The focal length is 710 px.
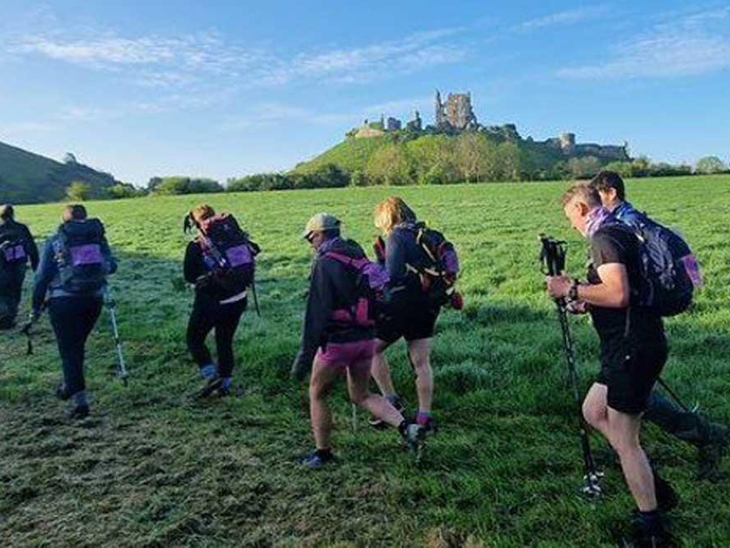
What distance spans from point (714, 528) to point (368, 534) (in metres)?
2.56

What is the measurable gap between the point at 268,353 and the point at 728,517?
686cm

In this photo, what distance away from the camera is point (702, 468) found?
6.20 m

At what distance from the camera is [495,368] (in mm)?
9534

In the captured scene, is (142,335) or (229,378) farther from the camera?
(142,335)

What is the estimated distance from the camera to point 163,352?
38.5 feet

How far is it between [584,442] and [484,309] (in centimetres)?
735

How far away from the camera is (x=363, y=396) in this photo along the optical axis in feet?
22.3

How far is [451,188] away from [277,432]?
190ft

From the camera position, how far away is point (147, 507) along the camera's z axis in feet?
19.8

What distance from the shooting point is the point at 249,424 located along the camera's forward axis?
8.17 m

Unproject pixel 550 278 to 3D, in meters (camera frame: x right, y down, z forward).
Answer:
(1.41, 0.03, 5.41)

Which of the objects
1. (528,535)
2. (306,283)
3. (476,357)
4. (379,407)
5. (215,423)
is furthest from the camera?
(306,283)

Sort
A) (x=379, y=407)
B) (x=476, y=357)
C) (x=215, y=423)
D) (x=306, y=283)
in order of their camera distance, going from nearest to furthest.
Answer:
(x=379, y=407)
(x=215, y=423)
(x=476, y=357)
(x=306, y=283)

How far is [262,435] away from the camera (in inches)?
306

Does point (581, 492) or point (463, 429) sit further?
point (463, 429)

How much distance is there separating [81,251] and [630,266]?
21.3 ft

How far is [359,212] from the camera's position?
41.1 m

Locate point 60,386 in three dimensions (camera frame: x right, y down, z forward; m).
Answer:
(-4.05, 1.50, 9.38)

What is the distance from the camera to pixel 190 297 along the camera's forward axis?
16816 millimetres

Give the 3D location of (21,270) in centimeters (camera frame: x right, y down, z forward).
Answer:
(-712, -7, 1461)

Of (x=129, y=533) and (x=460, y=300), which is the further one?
(x=460, y=300)

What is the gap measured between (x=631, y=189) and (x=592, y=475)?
173ft
